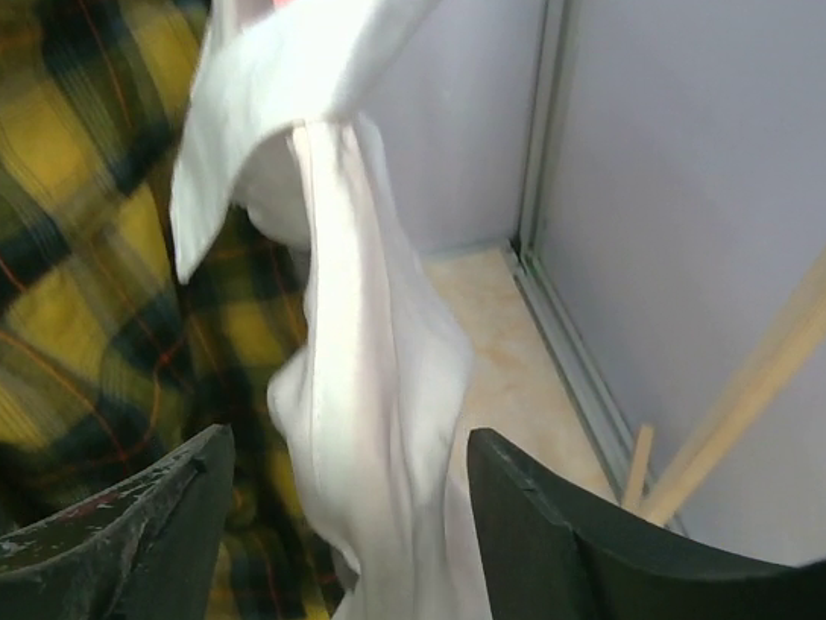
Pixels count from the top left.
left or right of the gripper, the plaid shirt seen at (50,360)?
left
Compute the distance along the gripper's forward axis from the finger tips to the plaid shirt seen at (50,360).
10.0 cm
